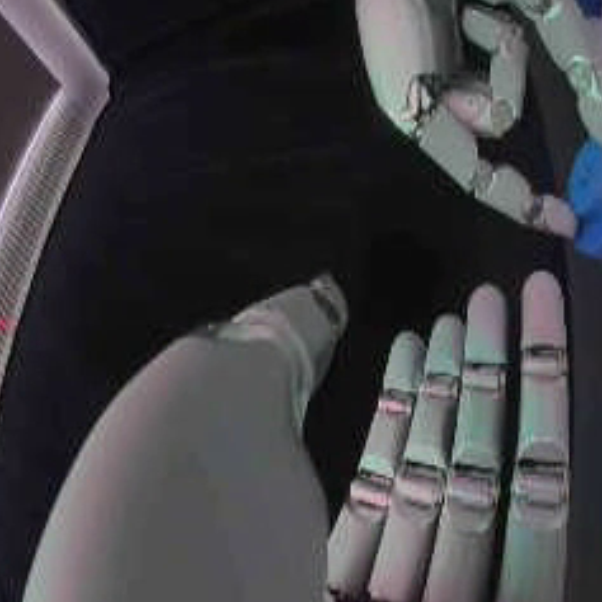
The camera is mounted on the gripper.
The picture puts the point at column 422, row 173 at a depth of 662 mm.
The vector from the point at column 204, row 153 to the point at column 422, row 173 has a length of 582 mm.
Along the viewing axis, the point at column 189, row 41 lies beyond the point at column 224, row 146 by 339 mm.
